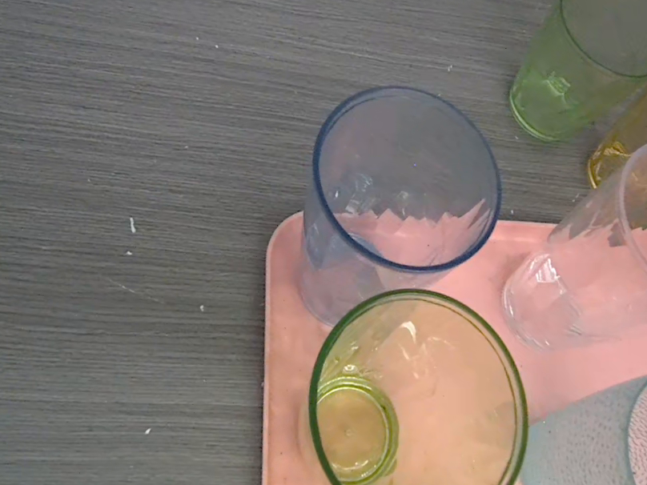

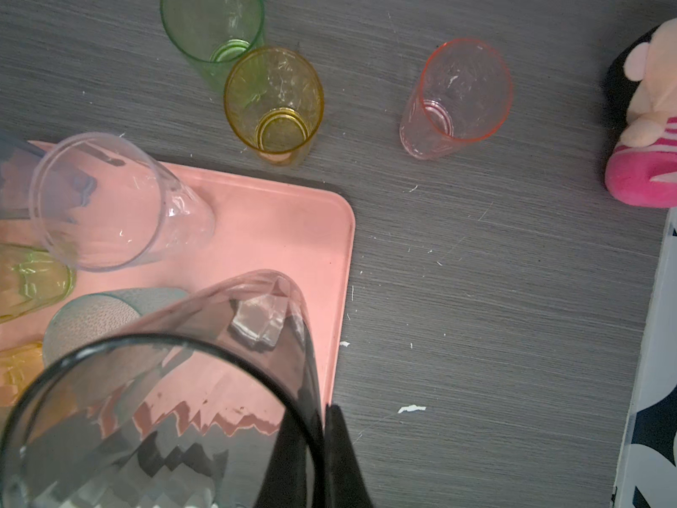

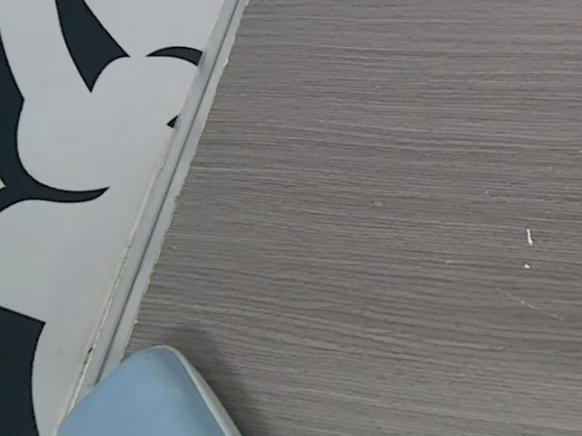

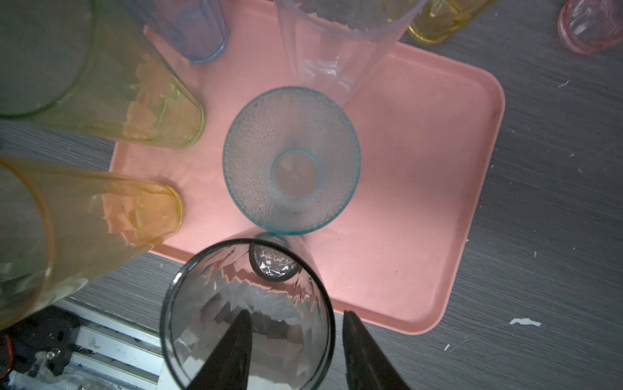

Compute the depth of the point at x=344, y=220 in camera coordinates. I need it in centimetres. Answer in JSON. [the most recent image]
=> {"answer_cm": 24.0}
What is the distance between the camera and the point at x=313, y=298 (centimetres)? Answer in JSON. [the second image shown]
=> {"answer_cm": 33.0}
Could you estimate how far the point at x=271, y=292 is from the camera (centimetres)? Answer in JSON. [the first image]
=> {"answer_cm": 34.3}
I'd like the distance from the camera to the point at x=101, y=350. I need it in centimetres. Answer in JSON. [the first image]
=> {"answer_cm": 31.5}
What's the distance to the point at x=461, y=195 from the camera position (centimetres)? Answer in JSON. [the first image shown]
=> {"answer_cm": 25.1}
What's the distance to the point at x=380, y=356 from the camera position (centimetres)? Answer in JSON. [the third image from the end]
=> {"answer_cm": 34.2}
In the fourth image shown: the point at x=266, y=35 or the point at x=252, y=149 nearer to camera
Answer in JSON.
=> {"answer": "point at x=252, y=149"}
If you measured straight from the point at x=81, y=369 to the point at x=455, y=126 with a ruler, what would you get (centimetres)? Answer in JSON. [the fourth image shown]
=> {"answer_cm": 48.9}
